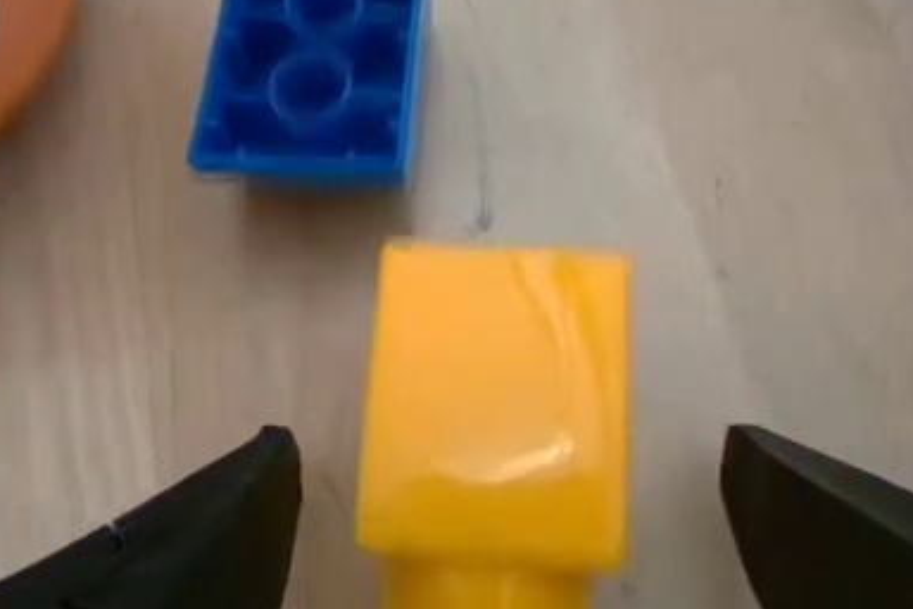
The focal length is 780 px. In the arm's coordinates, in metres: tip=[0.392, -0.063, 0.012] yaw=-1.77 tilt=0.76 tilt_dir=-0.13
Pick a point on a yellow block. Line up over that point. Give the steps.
Yellow block: pixel (490, 500)
Where the gripper would land: (508, 455)
Gap right in the image ≈ -0.002 m
Gap up in the image ≈ -0.011 m
Image right, in the arm's axes = (cos(yaw), sin(yaw)) = (cos(-1.77), sin(-1.77)) = (-0.198, -0.980)
Image up, in the arm's axes = (-sin(yaw), cos(yaw)) = (0.980, -0.198)
Move = gap right · image right + gap up · image up = -0.002 · (-0.198, -0.980) + (-0.011) · (0.980, -0.198) = (-0.010, 0.004) m
Goal = tip + move = (0.392, -0.063) + (-0.010, 0.004) = (0.382, -0.059) m
Distance to move = √((-0.010)² + 0.004²) = 0.011 m
Lined up before the move (within 0.02 m)? 0.011 < 0.02, so yes
